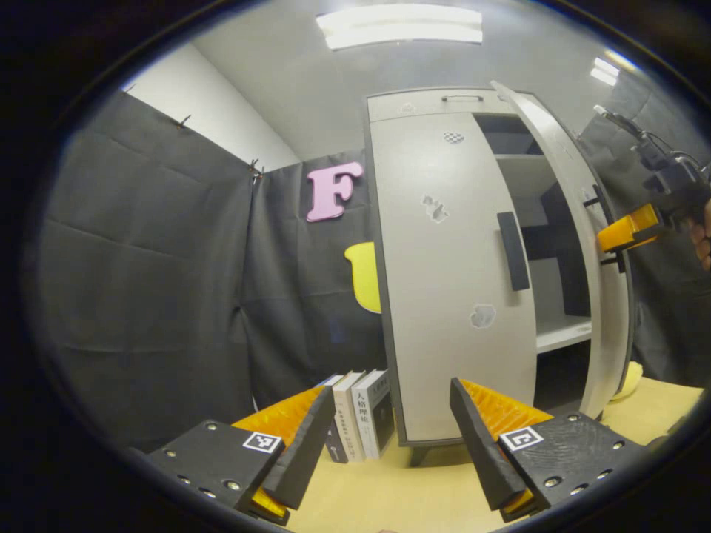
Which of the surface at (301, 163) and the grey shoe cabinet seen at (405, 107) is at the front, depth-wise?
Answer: the grey shoe cabinet seen at (405, 107)
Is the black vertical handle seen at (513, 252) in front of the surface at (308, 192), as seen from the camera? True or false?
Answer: true
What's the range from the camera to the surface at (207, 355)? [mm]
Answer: 741 mm
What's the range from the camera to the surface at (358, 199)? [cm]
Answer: 102.4 cm
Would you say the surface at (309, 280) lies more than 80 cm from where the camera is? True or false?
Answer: true
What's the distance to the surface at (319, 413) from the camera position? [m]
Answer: 0.111 m
